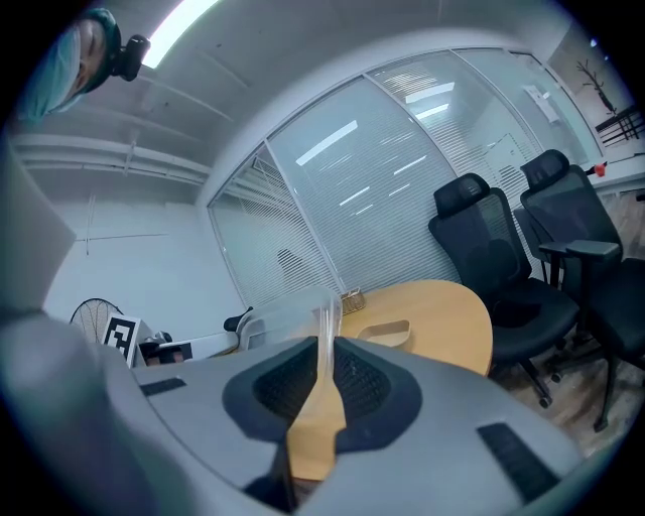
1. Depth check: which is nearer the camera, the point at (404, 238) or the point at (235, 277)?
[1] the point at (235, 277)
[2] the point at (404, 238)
[2]
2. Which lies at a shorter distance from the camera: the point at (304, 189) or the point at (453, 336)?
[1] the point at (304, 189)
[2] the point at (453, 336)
[2]
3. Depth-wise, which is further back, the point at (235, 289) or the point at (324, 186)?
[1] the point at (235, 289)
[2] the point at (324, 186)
[1]
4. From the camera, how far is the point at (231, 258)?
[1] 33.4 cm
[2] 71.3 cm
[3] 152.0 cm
[3]
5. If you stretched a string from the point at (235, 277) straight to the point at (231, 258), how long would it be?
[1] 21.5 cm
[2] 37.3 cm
[1]
